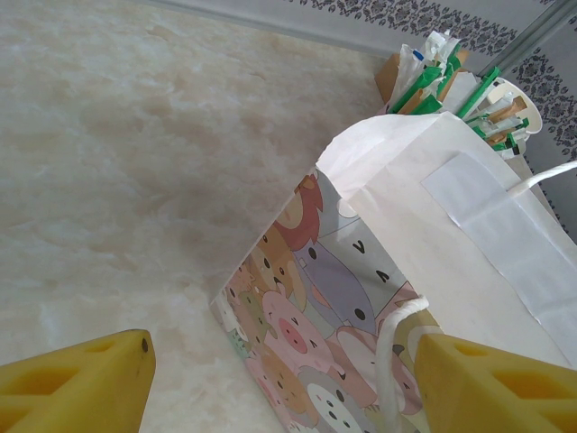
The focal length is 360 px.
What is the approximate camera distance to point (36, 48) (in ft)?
1.421

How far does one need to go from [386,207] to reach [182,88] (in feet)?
1.151

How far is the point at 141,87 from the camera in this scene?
0.466m

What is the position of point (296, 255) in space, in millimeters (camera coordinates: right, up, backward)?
(7, -19, -188)

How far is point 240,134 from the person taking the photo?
1.618ft

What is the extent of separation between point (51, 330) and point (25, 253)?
0.078m

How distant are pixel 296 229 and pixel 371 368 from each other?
81 mm

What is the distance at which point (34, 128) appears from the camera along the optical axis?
0.387m

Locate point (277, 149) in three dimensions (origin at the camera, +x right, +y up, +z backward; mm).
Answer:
(-8, 100, -506)

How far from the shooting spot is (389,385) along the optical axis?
0.101 m

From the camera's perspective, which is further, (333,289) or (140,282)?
(140,282)

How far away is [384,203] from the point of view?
0.279 metres

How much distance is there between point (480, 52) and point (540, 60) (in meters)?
0.125

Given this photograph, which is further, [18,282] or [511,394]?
[18,282]

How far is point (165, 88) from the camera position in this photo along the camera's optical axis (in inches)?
18.89

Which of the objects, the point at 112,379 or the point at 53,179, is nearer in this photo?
the point at 112,379

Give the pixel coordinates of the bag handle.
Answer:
(389, 361)

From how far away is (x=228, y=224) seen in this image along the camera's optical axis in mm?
425
